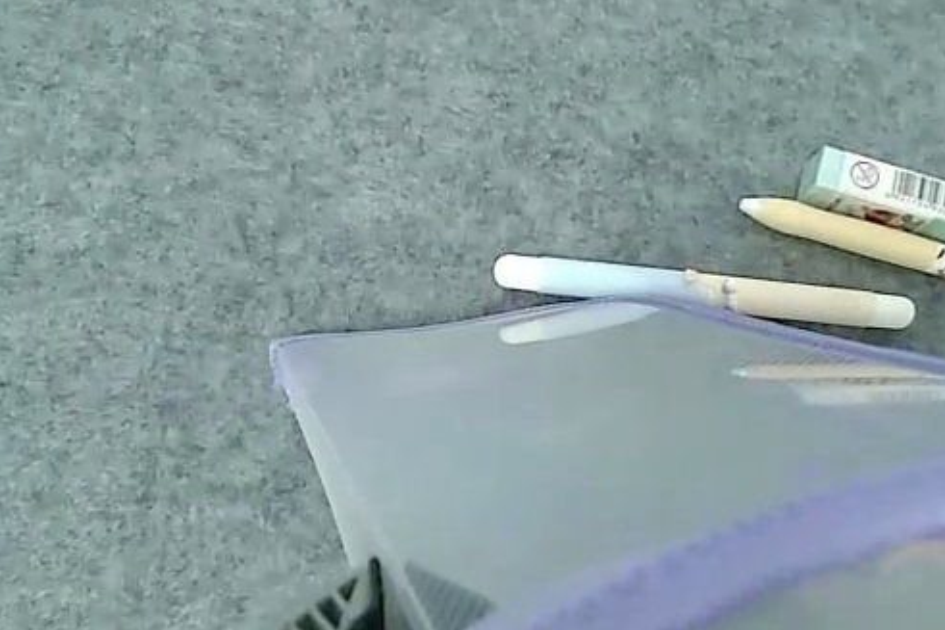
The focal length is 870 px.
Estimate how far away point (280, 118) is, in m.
0.296
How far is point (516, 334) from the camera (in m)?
0.270
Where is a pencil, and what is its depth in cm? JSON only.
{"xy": [913, 261], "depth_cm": 29.9}
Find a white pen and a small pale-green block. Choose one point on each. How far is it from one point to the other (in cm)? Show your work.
White pen: pixel (701, 291), depth: about 29.2 cm
Small pale-green block: pixel (893, 195), depth: about 29.1 cm
Gap across the image: about 7.1 cm
Depth gap = 29.2 - 29.1 = 0.1 cm
Straight-line distance = sqrt(gap across the image^2 + depth gap^2) = sqrt(7.1^2 + 0.1^2) = 7.1 cm
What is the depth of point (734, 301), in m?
0.293
